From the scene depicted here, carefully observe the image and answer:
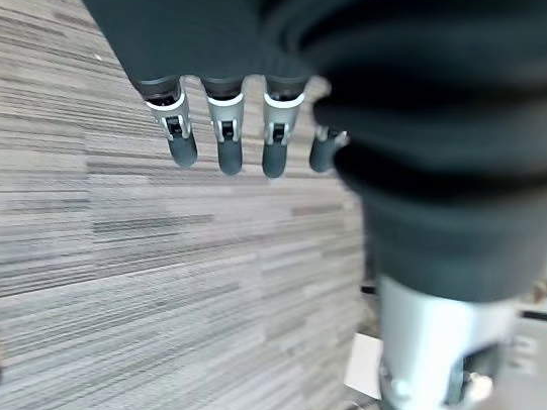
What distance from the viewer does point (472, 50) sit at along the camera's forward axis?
4.8cm

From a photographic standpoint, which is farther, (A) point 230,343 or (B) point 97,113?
(A) point 230,343

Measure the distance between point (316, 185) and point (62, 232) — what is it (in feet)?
2.36

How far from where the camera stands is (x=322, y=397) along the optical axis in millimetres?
1043

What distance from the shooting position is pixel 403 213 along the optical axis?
6.6 cm

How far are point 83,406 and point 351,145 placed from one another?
711 millimetres

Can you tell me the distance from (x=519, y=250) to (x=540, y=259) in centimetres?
1.2

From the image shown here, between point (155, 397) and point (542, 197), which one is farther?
point (155, 397)

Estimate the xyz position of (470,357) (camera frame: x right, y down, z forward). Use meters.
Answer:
(0.061, 0.048, 0.096)

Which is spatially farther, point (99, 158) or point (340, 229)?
point (340, 229)

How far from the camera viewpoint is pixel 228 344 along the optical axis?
79.0 cm

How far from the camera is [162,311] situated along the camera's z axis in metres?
0.67

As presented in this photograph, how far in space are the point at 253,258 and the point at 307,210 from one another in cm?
26.1

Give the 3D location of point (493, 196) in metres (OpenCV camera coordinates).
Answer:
(0.044, -0.002, 0.063)

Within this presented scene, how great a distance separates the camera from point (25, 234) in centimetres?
50.9

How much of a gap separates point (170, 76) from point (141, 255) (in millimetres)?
622

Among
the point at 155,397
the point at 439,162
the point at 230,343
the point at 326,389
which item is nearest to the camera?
the point at 439,162

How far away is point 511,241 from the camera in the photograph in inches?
2.47

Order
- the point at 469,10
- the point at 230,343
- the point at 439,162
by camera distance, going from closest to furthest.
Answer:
the point at 469,10 < the point at 439,162 < the point at 230,343

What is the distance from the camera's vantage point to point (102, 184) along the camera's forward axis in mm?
588

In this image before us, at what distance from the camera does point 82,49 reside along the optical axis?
56.5cm

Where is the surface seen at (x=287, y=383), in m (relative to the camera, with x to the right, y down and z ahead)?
(0.043, 0.537, 0.931)

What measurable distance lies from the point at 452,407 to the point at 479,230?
91 millimetres
